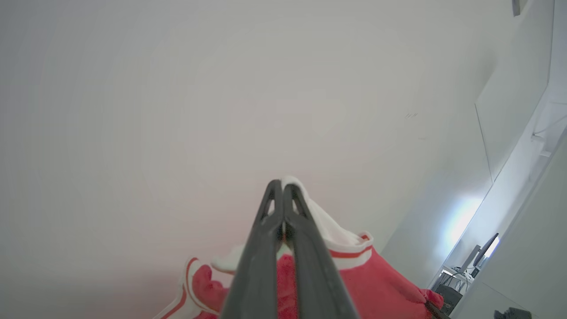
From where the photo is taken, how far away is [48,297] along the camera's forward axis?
8.69 inches

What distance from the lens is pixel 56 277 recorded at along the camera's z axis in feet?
0.717

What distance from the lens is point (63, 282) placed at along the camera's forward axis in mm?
224

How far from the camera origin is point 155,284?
0.913 ft
